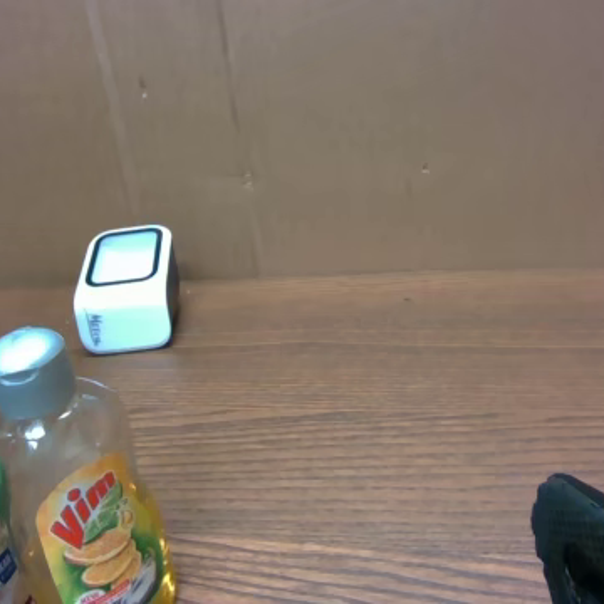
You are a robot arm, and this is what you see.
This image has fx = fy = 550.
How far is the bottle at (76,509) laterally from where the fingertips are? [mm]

left by 82 mm

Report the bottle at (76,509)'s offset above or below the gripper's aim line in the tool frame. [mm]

down by 100 mm

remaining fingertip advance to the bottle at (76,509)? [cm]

9.4 cm

